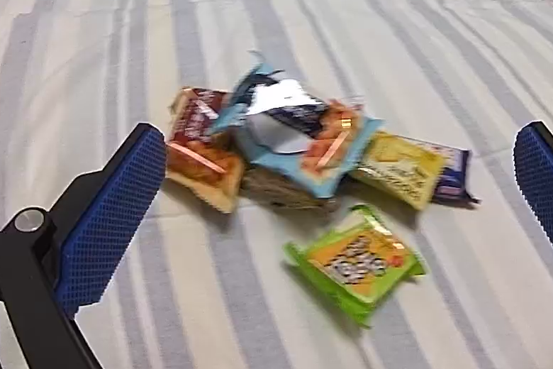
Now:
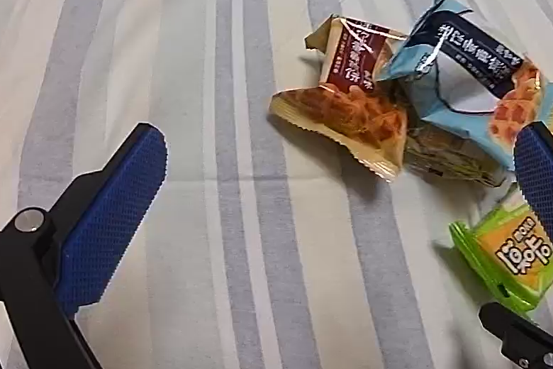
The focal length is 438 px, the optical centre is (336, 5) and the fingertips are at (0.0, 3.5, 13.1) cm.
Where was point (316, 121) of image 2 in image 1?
[171, 170]
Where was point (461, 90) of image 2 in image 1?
[278, 136]
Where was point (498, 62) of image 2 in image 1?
[304, 110]
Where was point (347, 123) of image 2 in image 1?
[190, 169]
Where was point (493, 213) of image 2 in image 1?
[326, 235]
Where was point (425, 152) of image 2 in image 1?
[263, 189]
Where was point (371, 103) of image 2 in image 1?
[209, 153]
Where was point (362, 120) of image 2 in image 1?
[200, 166]
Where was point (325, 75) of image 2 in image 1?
[173, 134]
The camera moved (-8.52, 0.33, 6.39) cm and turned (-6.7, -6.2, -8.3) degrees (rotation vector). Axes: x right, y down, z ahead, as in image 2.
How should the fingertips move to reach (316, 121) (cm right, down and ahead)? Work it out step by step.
In image 1: (171, 170)
Lens distortion: too large to triangulate
Estimated depth ≈ 23.0 cm
Right of the camera = (x - centre x) × depth / focal length = (316 - 336) × 23.0 / 438 = -1.1 cm
Down from the camera = (y - centre y) × depth / focal length = (121 - 5) × 23.0 / 438 = 6.1 cm
From the fingertips = (right, down, depth) - fingertips = (-1.1, 6.1, 23.0) - (0.0, 3.5, 13.1) = (-1.1, 2.6, 9.9) cm
Between the fingers? no
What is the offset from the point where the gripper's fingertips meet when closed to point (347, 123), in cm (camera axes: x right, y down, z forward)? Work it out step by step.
In image 1: (190, 169)
Lens distortion: too large to triangulate
Estimated depth ≈ 22.1 cm
Right of the camera ≈ 0.6 cm
Down from the camera ≈ 6.1 cm
From the fingertips = (right, down, depth) - fingertips = (0.6, 6.1, 22.1) - (0.0, 3.5, 13.1) = (0.6, 2.6, 9.0) cm
Between the fingers? no
